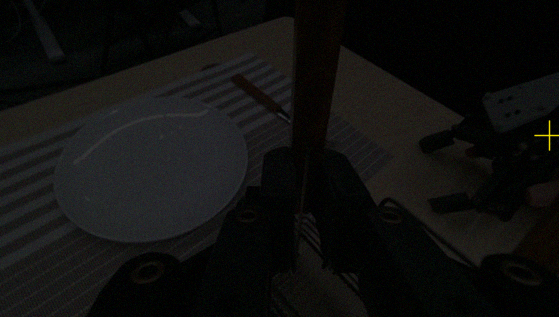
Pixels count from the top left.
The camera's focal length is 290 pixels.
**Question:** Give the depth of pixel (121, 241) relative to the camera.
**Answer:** It's 257 mm away.

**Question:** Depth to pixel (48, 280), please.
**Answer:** It's about 247 mm away.

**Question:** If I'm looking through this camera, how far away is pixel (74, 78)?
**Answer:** The depth is 1366 mm.

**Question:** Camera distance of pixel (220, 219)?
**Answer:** 298 mm or so.

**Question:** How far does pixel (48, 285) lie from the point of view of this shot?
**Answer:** Roughly 244 mm from the viewpoint.

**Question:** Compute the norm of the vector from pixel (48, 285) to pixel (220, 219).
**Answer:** I get 155 mm.

